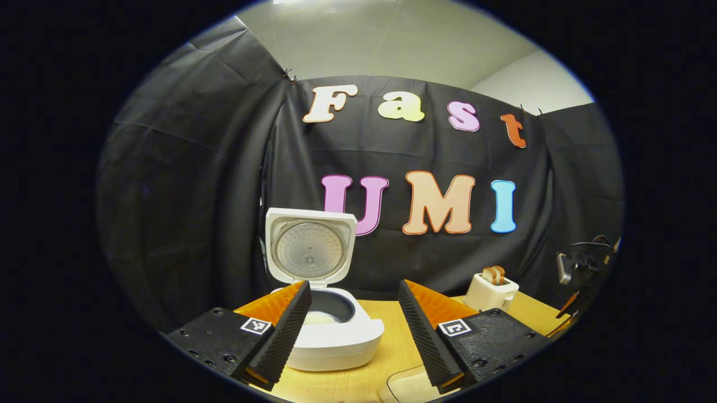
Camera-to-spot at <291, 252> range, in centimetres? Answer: ~44.1 cm
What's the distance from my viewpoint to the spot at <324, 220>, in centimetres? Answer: ~45.0 cm
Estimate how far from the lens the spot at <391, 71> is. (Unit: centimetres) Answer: ~82.0 cm
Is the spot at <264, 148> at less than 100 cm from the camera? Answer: Yes
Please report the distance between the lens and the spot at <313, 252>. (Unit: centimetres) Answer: ~46.3 cm
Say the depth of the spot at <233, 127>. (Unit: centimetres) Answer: ~53.5 cm
